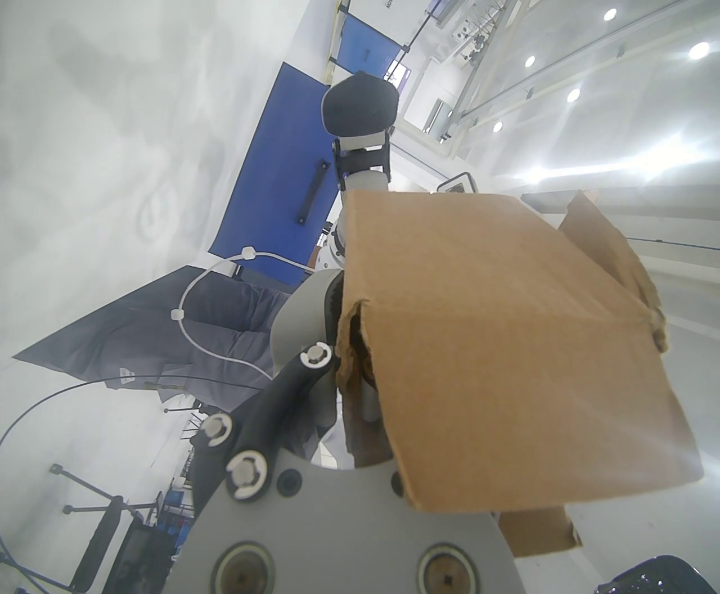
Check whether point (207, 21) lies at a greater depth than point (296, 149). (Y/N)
N
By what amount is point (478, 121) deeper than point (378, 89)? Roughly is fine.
6299 millimeters
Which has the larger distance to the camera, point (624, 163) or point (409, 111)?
Point (409, 111)
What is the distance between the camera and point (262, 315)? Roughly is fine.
934 millimeters
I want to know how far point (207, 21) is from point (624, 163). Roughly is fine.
6061 millimeters
